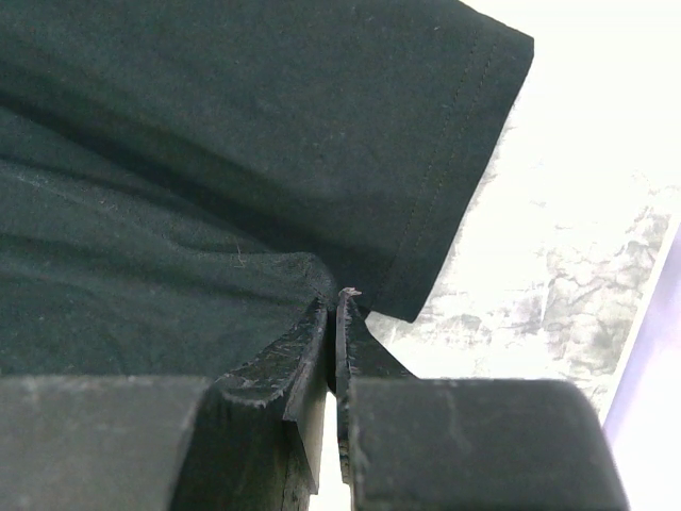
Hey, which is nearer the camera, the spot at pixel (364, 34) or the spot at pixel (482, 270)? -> spot at pixel (364, 34)
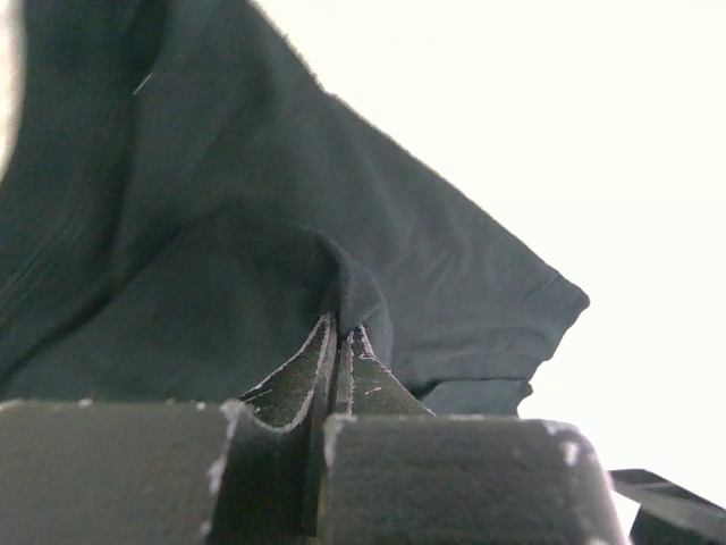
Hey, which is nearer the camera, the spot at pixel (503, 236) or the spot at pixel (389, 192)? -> spot at pixel (389, 192)
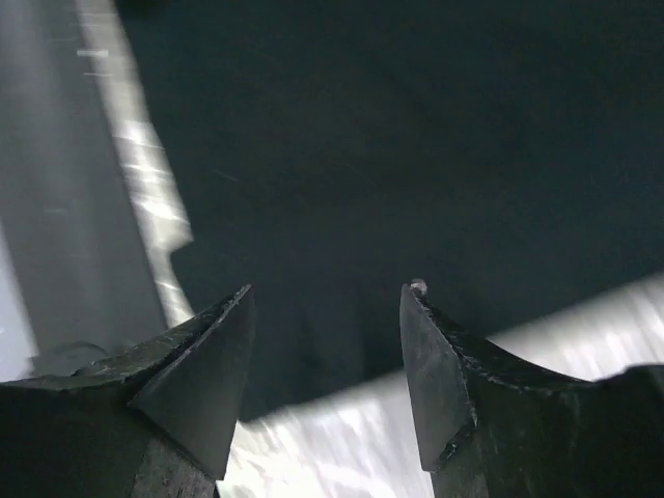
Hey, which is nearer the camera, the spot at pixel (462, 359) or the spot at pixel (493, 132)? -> spot at pixel (462, 359)
